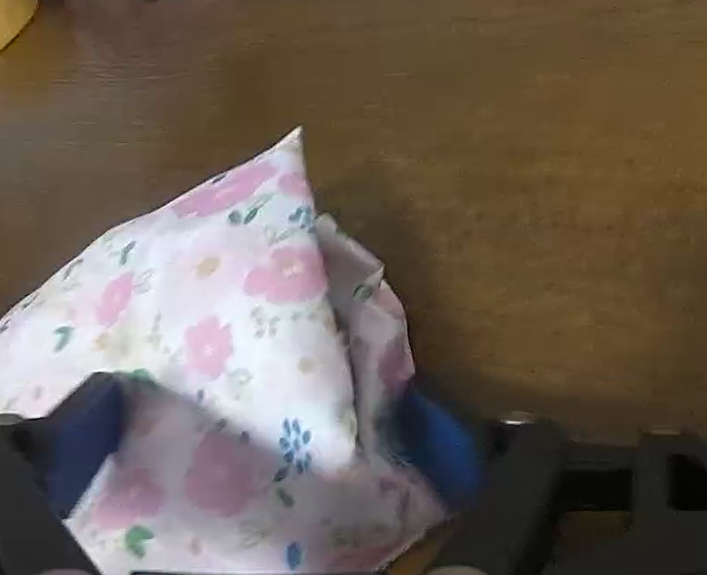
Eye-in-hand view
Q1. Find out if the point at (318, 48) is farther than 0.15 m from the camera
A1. Yes

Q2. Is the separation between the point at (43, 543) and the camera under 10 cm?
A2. Yes

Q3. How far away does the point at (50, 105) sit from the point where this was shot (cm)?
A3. 39 cm

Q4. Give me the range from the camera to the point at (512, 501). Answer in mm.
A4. 76 mm

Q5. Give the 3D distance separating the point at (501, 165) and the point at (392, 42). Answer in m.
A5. 0.09 m

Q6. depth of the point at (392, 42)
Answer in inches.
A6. 10 in

